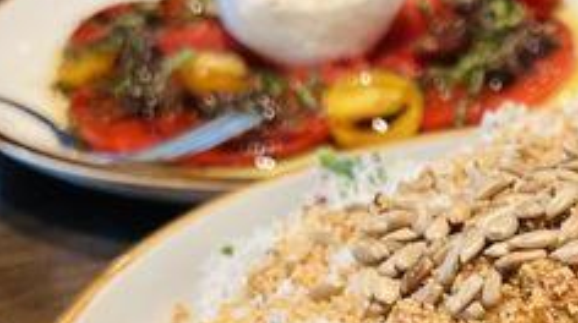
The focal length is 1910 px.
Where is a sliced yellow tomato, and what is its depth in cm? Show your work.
Location: (373, 108)
Endpoints: (326, 113), (422, 103)
Apparent span = √((422 - 326)² + (113 - 103)²) = 97 px
Real span ≈ 3.0 cm
Depth = focal length × real span / apparent span = 1910 × 3.0 / 97 = 59.1 cm
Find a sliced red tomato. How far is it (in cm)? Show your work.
Location: (515, 91)
Endpoints: (422, 123), (574, 57)
Apparent span = √((574 - 422)² + (123 - 57)²) = 166 px
Real span ≈ 5.3 cm
Depth = focal length × real span / apparent span = 1910 × 5.3 / 166 = 61.0 cm
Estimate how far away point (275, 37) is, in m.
0.612
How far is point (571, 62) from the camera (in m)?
0.632
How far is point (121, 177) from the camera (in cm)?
54.4
